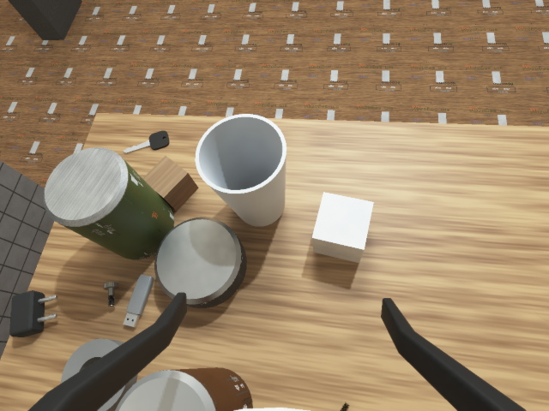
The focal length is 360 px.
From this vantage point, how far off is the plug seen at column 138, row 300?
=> 36 cm.
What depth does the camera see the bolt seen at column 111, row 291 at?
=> 36 cm.
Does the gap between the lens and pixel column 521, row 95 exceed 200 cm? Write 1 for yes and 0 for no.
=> 0
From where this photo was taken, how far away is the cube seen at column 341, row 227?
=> 32 cm.
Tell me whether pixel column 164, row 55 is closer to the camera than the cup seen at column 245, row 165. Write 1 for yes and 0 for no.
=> 0
